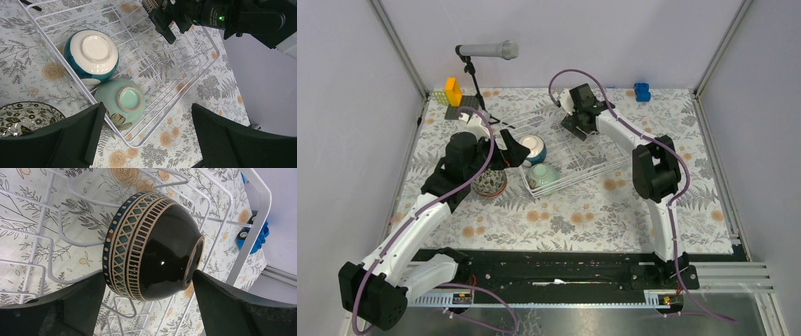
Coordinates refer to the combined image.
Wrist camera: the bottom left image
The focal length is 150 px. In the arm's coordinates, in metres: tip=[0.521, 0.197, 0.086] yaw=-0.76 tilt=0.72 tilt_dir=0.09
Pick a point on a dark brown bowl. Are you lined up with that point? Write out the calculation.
Dark brown bowl: at (157, 248)
Going straight down, the gripper lands at: (149, 272)
Offset right in the image ≈ -0.008 m, ignoring height (the point only appears right of the landing spot because of the viewpoint)
Offset up in the image ≈ 0.034 m
Image right, in the arm's axes = (cos(yaw), sin(yaw)) = (cos(-0.76), sin(-0.76)) = (0.725, -0.689)
Image up, in the arm's axes = (-sin(yaw), cos(yaw)) = (0.689, 0.725)
Move = offset right × image right + offset up × image up = -0.008 × (0.725, -0.689) + 0.034 × (0.689, 0.725) = (0.018, 0.030) m
New position = tip + move = (0.521, 0.197) + (0.018, 0.030) = (0.539, 0.227) m
Distance to move = √(0.018² + 0.030²) = 0.035 m
Lined up (within 0.02 m)? 0.035 ≥ 0.02, so no
